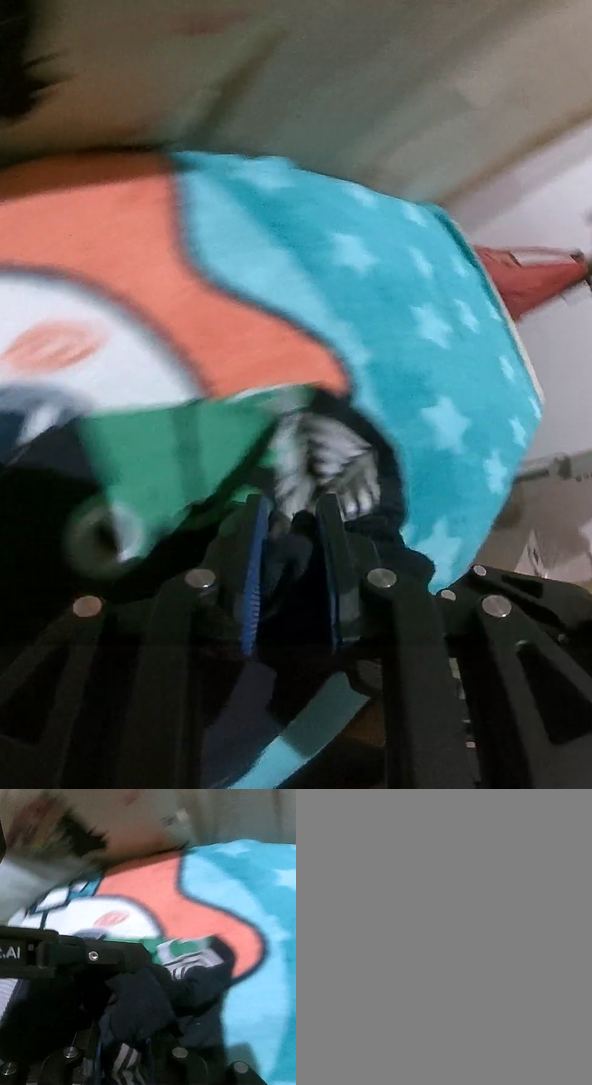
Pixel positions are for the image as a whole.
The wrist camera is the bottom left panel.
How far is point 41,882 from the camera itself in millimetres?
322

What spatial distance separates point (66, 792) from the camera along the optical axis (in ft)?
0.600

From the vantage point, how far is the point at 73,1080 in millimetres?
58

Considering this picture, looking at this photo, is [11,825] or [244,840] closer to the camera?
[11,825]

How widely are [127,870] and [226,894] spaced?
0.533ft

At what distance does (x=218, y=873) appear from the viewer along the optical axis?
0.863 ft

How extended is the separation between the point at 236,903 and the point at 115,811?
186mm

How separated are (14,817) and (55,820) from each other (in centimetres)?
6.3

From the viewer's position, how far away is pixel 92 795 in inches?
7.67

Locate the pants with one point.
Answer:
[150,996]

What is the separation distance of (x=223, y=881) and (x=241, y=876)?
3.0cm

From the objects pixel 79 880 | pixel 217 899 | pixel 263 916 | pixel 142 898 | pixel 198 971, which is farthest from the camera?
pixel 79 880

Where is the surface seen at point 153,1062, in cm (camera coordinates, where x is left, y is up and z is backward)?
(-0.4, -5.1, -7.2)

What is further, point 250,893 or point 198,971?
point 250,893

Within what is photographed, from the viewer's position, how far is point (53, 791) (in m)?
0.177

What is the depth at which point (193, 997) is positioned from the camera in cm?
13.1

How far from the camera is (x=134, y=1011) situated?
10.7 cm

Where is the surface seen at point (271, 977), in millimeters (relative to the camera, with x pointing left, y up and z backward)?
(-121, -35, -167)
